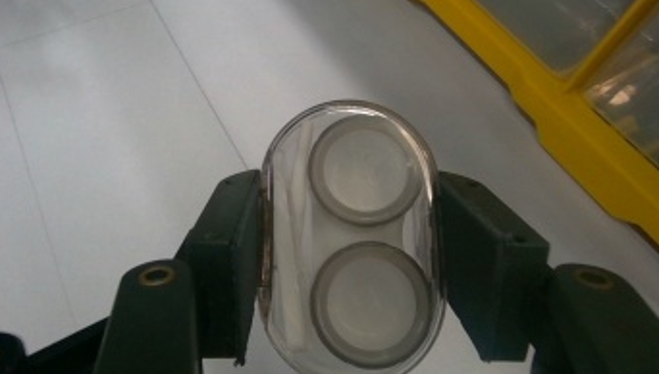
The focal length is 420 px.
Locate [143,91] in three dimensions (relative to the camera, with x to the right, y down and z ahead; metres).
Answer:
(-0.101, -0.052, 0.221)

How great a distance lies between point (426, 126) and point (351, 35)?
75 mm

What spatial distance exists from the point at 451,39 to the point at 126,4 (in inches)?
7.89

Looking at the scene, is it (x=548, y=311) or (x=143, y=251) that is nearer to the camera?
(x=548, y=311)

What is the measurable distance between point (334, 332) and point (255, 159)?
141mm

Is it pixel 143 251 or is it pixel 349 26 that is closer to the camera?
pixel 143 251

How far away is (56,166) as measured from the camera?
19.6 centimetres

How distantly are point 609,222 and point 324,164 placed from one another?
0.18 metres

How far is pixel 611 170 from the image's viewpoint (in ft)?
0.63

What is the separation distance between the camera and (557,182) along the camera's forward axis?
0.21 m

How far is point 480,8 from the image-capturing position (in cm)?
23.3

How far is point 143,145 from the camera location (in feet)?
0.68

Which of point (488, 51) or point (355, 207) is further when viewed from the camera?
point (488, 51)

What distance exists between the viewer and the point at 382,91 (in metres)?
0.23

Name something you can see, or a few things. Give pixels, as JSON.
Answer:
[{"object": "clear oval case", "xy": [349, 232]}]

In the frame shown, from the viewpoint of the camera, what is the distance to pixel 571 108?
20.3 centimetres

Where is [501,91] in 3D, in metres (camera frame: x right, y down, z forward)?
(0.096, -0.054, 0.239)

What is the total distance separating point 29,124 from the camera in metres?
0.20
